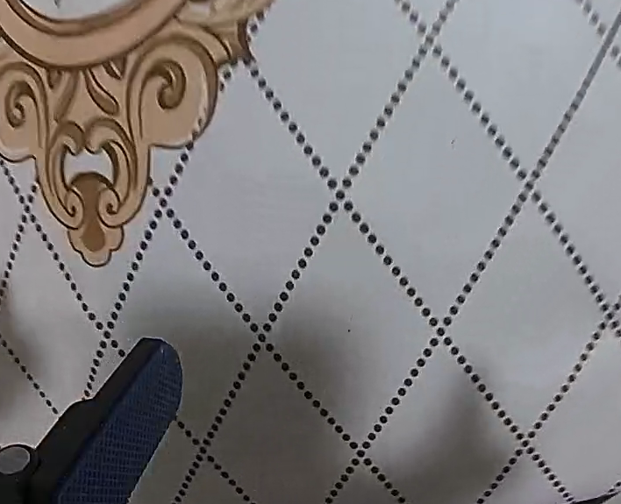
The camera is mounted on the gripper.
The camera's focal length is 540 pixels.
(1) Need depth of the spot at pixel column 117, row 154 from the camera.
Solution: about 20.4 cm
(2) Let me check the distance from the spot at pixel column 258, row 77 to the spot at pixel column 96, row 245.
Solution: about 9.5 cm
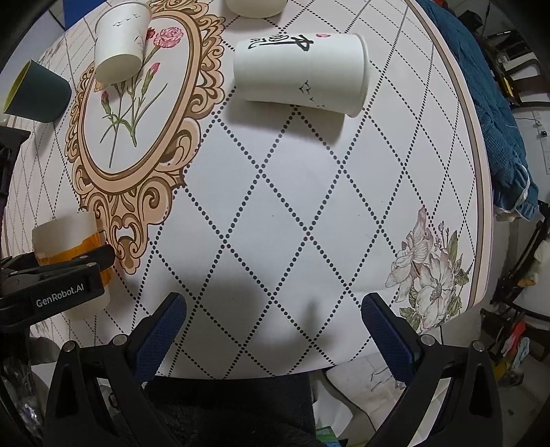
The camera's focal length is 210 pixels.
(3) Need depth of the spot at pixel column 316, row 358 from the camera.
Solution: about 19.1 cm
(4) Let me check the distance from the spot at pixel column 235, row 367 to the spot at pixel column 316, row 358.
Solution: about 8.5 cm
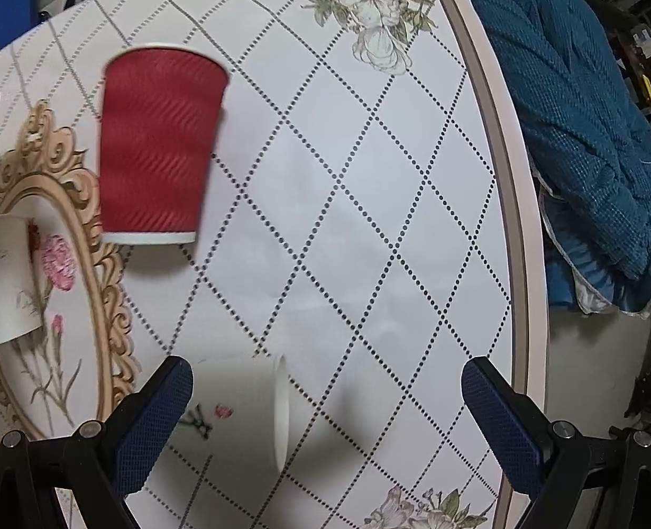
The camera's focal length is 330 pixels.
(5) Need depth of the spot at pixel column 239, row 474 from the camera.
Solution: about 21.5 cm
(6) Let me check the distance from the spot at pixel column 502, row 286 to the spot at pixel column 391, row 25.
Solution: about 25.4 cm
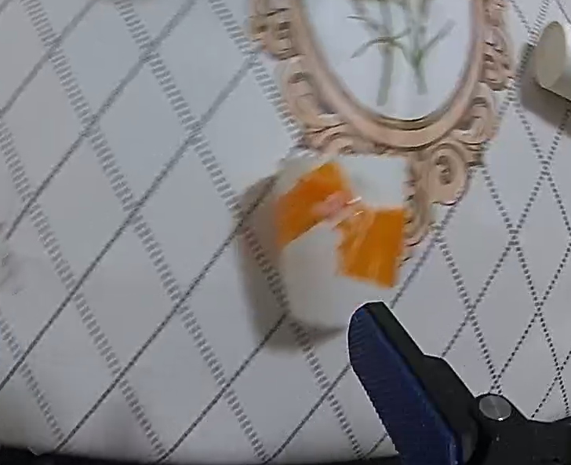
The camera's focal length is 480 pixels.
(7) Need depth of the spot at pixel column 325, row 133 from the camera.
Solution: about 31.6 cm
(8) Let me check the distance from the spot at pixel column 514, row 184 to the spot at pixel column 336, row 259.
Solution: about 18.4 cm
